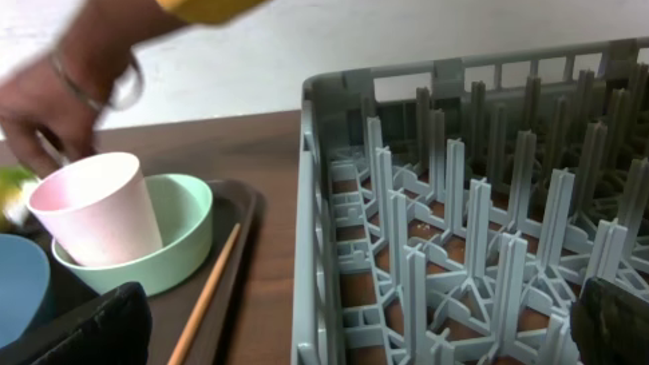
| pixel [569, 260] distance from viewpoint | 30.4 cm |
| farther from camera (pixel [436, 205] vs pixel [580, 222]) | pixel [436, 205] |
| camera depth of pixel [43, 199] | 33.7 cm |
| depth at pixel [186, 353] | 30.8 cm |
